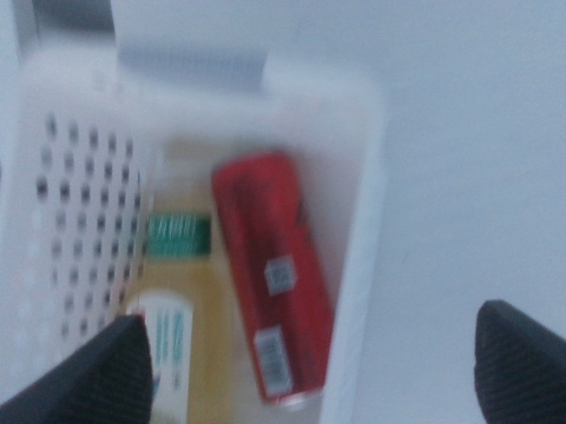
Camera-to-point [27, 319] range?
around 0.296 m
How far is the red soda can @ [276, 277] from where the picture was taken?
around 0.326 m
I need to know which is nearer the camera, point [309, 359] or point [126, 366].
point [126, 366]
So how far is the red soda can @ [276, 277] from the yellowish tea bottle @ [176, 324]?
around 0.067 m
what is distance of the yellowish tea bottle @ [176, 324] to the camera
around 0.327 m
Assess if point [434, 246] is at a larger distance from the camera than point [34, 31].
no
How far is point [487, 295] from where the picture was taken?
around 0.326 m
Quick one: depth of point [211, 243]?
around 0.356 m
